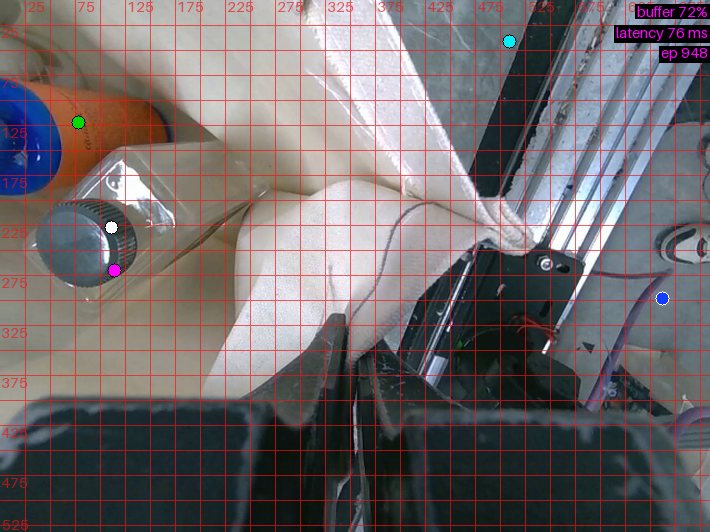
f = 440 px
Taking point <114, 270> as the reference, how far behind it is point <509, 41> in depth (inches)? 5.1
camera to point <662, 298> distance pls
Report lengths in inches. 48.8
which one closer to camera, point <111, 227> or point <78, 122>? point <111, 227>
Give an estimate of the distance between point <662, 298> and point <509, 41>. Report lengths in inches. 48.9
